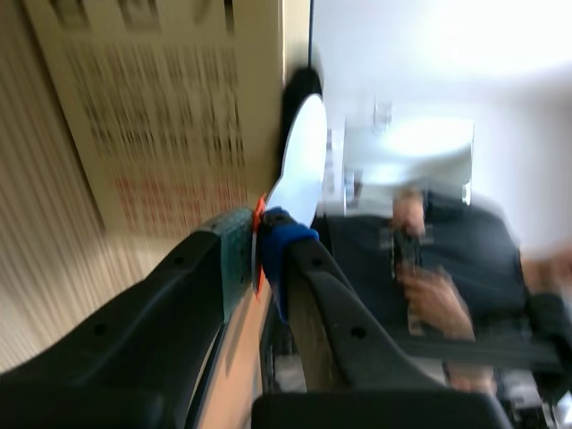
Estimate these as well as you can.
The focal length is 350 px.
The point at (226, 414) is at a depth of 48.9 centimeters.
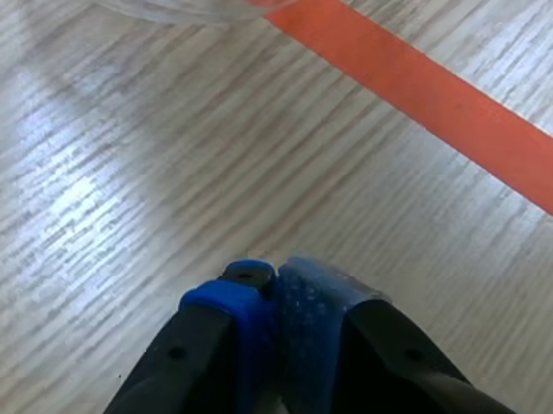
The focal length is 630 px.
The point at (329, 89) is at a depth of 15.9 centimeters.
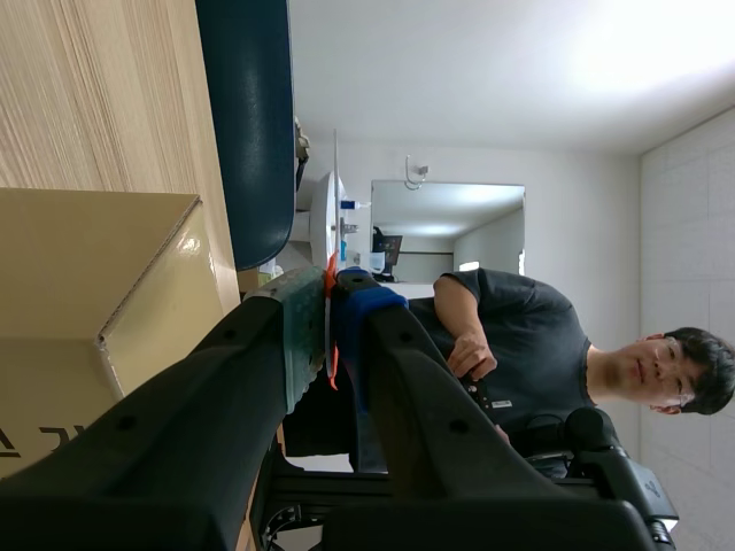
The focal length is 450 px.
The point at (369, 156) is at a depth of 264.9 centimeters.
